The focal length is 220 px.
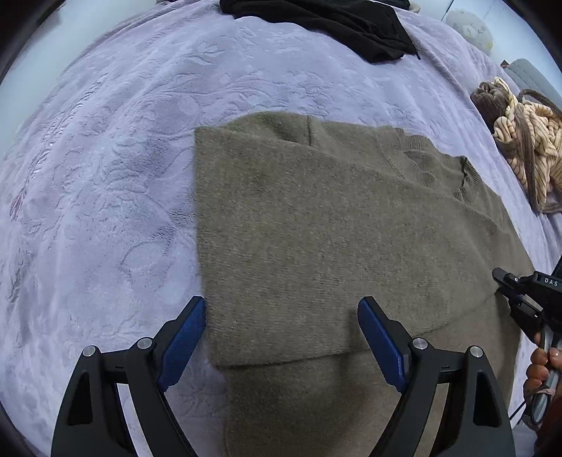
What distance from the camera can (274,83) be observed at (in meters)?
0.180

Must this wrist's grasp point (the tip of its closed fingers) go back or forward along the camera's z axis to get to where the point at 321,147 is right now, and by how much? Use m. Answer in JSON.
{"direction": "forward", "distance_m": 0.026}

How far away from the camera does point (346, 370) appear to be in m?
0.114

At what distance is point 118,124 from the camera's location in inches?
5.19

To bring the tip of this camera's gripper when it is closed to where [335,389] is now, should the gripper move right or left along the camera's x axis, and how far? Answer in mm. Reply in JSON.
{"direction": "right", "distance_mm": 34}

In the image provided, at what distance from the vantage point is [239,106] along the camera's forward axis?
0.161 meters

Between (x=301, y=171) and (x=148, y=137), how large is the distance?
125 millimetres

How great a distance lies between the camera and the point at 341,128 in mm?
171

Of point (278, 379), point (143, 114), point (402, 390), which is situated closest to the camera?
point (402, 390)

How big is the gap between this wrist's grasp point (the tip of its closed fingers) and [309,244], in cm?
3.6

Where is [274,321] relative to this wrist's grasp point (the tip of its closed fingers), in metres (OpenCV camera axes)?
(-0.004, 0.012, -0.016)

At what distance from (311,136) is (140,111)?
0.499ft

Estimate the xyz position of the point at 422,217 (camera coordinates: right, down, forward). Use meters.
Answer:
(0.123, -0.018, 0.161)

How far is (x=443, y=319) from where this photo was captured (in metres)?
0.137

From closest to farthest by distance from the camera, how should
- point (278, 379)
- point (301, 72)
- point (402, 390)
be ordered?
point (402, 390) → point (278, 379) → point (301, 72)

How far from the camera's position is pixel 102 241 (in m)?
0.115

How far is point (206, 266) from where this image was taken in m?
0.117

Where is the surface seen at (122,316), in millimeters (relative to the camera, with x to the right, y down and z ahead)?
(-106, 52, 108)

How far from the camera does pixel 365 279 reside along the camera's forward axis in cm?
13.4

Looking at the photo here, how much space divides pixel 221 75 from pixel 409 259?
243mm

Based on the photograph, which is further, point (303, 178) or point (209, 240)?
point (303, 178)

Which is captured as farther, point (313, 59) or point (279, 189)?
point (313, 59)

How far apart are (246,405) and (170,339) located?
0.068 m

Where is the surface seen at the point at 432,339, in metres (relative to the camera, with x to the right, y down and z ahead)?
(0.123, 0.083, 0.131)

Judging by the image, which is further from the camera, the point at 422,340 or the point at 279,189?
the point at 279,189

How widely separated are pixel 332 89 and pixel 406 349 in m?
0.246

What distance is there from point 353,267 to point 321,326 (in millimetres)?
43
